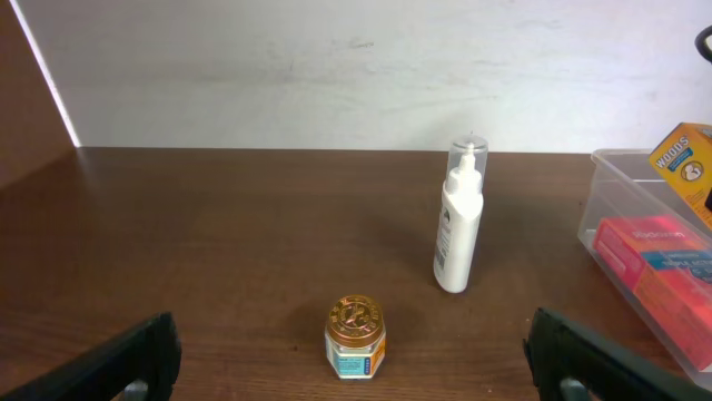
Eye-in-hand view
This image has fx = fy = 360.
If the white squeeze bottle seen at (461, 212) were mistakenly moved to exactly where the small gold-lidded jar seen at (354, 332) is, would it shift to the right or left?
left
Would light from a torch held at the white squeeze bottle seen at (461, 212) have to travel left or right across the picture to reach the small gold-lidded jar seen at (354, 332)?
left
